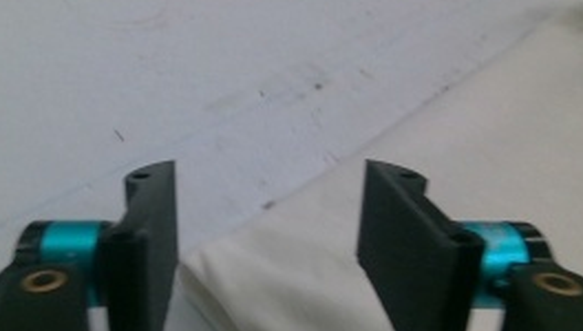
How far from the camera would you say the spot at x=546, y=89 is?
Depth: 297 millimetres.
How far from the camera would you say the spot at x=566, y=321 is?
Depth: 67 millimetres.
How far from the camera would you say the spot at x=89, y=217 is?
Depth: 136 millimetres.
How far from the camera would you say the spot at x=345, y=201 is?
Depth: 180 millimetres.
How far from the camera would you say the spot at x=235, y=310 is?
Depth: 132 millimetres.
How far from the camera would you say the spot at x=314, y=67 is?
Depth: 228 millimetres.
